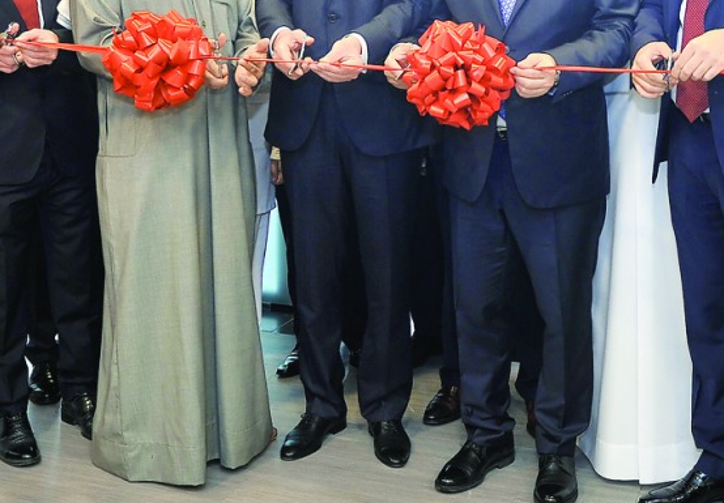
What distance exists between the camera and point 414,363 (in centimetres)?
466

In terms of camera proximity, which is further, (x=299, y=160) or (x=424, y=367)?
(x=424, y=367)

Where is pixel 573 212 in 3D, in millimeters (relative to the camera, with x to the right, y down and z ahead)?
(613, -113, 3220)

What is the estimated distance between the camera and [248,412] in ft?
11.8

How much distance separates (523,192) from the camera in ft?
10.4

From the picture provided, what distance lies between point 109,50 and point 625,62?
4.82ft

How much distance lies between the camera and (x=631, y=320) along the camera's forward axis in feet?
10.9

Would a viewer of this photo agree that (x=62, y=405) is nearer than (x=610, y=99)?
No

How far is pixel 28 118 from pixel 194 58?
29.2 inches

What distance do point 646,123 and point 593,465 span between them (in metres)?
1.08

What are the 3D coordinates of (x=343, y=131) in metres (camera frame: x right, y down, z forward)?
(-0.06, -0.37, 3.48)

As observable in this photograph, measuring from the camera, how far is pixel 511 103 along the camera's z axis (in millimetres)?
3166

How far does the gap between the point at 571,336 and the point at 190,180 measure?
1.23m

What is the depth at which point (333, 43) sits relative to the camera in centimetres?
342

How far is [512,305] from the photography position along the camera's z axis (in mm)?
3560

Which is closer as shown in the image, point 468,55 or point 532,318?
point 468,55

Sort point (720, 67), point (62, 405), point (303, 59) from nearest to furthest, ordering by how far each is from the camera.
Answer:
point (720, 67), point (303, 59), point (62, 405)

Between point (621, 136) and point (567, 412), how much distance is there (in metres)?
0.84

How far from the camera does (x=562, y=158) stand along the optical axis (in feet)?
10.4

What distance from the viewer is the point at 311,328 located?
372 centimetres

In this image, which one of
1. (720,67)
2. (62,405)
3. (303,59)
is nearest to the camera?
(720,67)

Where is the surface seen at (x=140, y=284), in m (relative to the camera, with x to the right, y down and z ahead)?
(-0.65, 0.09, 3.43)

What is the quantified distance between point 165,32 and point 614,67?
1.27 meters
